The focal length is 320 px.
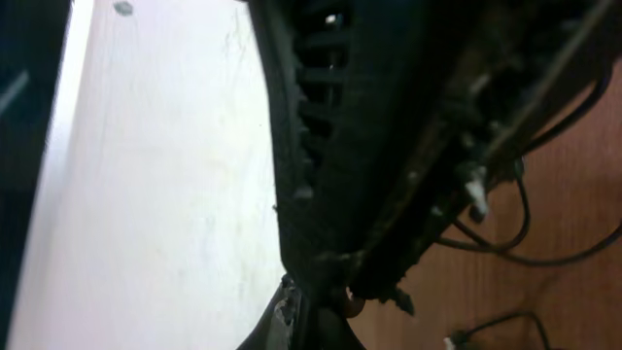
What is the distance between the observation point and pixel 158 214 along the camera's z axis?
1.264 feet

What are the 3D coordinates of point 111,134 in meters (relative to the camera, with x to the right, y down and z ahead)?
(-0.236, -0.048, 0.368)

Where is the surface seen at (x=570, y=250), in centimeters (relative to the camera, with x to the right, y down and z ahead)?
(19.3, 5.6, 23.3)

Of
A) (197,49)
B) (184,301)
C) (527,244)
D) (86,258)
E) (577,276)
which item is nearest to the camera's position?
(577,276)

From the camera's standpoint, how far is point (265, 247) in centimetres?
44.9

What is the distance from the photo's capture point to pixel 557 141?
24.9 cm

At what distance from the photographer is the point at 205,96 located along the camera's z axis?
42.4 cm

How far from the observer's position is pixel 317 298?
7.0cm

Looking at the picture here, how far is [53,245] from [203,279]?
165 mm

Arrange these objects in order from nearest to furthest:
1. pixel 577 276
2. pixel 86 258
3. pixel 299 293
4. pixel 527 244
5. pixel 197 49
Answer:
1. pixel 299 293
2. pixel 577 276
3. pixel 527 244
4. pixel 86 258
5. pixel 197 49

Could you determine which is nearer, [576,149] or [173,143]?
[576,149]

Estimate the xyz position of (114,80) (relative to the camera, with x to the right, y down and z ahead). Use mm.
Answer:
(-237, -114, 375)

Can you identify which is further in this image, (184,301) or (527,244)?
(184,301)

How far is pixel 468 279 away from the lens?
11.82 inches

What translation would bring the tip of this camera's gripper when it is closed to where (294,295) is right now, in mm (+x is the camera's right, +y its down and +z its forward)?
(-3, -5, -19)

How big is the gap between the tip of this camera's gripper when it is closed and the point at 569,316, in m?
0.242

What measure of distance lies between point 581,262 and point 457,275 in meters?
0.105

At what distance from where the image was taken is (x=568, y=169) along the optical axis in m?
0.240

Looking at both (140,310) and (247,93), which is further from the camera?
(247,93)

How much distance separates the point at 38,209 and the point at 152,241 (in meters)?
0.118

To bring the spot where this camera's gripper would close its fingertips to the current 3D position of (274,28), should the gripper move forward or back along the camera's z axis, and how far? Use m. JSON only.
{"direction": "back", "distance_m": 0.042}

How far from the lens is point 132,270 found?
1.203 ft

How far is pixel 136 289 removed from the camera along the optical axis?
1.205 feet

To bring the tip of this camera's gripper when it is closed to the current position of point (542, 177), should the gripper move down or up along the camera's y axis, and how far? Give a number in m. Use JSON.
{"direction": "up", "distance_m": 0.032}

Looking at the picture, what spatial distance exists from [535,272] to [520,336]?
55 mm

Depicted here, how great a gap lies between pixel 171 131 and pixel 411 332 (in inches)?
14.74

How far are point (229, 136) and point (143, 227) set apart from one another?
157 mm
